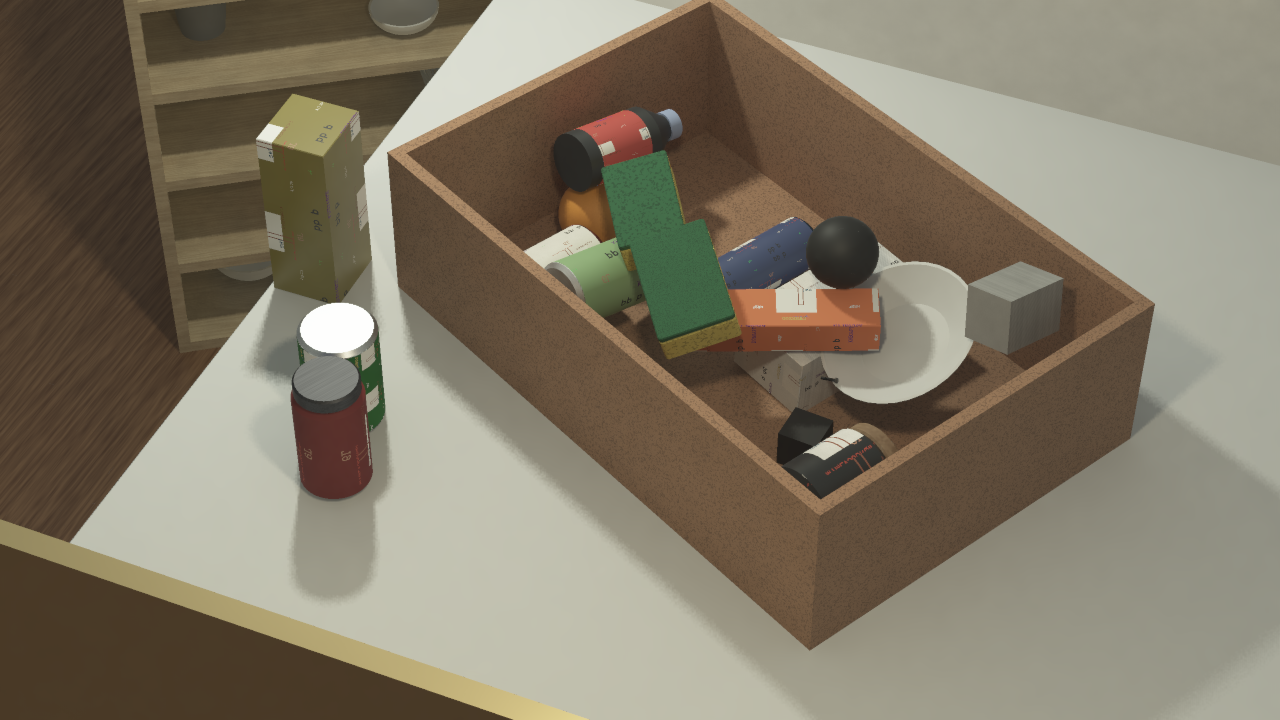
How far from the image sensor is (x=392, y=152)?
99.10 inches

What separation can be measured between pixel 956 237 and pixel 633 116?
337mm

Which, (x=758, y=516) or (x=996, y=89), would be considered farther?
(x=996, y=89)

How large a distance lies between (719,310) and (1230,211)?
2.073ft

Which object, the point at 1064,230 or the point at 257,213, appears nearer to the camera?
the point at 1064,230

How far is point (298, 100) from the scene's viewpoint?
8.344ft

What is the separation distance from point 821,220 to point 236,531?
687mm

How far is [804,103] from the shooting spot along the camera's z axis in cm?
263.8

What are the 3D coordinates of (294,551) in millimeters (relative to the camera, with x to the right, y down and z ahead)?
(-306, 170, 2384)

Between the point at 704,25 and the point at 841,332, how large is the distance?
0.428 m

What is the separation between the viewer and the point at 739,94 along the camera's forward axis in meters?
2.723

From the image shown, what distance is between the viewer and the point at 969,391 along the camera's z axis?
252.8 cm

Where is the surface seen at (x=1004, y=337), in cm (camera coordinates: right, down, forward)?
(32.0, -2.0, 236.2)

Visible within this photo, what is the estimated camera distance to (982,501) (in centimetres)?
236.2

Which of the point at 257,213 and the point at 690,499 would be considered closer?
the point at 690,499

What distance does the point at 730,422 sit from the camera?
8.193 feet

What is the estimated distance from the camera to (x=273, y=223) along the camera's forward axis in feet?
8.434

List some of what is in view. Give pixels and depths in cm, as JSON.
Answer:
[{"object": "sponge", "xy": [642, 200], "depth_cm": 249.6}, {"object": "bottle", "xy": [612, 144], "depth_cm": 258.6}]
